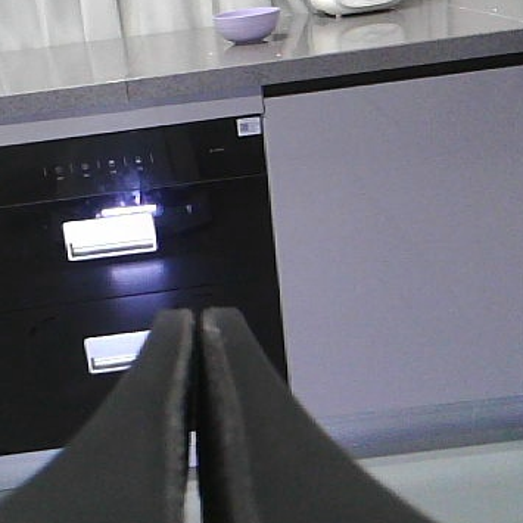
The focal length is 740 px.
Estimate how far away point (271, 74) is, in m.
1.23
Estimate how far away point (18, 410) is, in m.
1.45
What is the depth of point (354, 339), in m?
1.41
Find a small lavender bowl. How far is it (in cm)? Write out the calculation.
Position in the image: (251, 25)
Edge pixels: (216, 30), (277, 21)
Span in pixels = sqrt((277 - 216)^2 + (30 - 21)^2) = 62 px
True span: about 11.9 cm
Depth = focal length * true span / span in pixels = 740 * 11.9 / 62 = 142.0 cm
